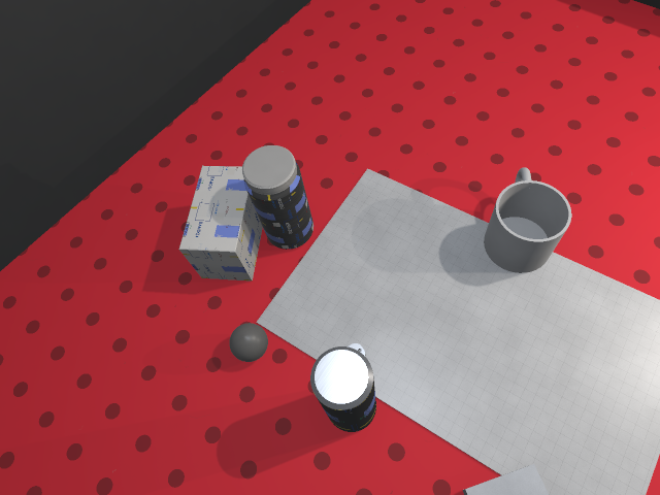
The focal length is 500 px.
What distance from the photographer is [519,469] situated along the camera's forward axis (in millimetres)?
468

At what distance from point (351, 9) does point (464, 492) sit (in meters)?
0.736

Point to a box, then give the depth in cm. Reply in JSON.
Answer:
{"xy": [222, 226], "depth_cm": 56.3}

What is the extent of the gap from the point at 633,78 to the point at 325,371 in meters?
0.624

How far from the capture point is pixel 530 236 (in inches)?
23.56

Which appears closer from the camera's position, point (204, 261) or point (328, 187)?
point (204, 261)

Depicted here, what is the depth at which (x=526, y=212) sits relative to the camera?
0.600 metres

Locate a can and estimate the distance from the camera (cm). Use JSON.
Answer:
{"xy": [344, 388], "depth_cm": 40.8}

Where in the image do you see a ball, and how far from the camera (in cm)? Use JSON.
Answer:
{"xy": [249, 342], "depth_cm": 53.5}

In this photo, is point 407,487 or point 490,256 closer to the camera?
point 407,487

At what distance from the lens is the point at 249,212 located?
0.589 m

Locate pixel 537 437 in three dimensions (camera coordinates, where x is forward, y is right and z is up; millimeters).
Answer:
(498, 208, -191)

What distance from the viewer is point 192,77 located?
0.857 meters

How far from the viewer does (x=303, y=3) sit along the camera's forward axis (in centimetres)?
97.9

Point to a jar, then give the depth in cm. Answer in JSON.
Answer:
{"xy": [278, 196], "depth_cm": 52.6}

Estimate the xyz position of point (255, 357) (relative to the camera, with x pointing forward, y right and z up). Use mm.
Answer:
(542, -82, -120)

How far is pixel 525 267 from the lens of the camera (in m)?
0.569

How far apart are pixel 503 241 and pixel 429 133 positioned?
0.221m

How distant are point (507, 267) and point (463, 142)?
19.8 cm

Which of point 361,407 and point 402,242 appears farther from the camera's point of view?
point 402,242

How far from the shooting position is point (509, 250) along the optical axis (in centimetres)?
54.7
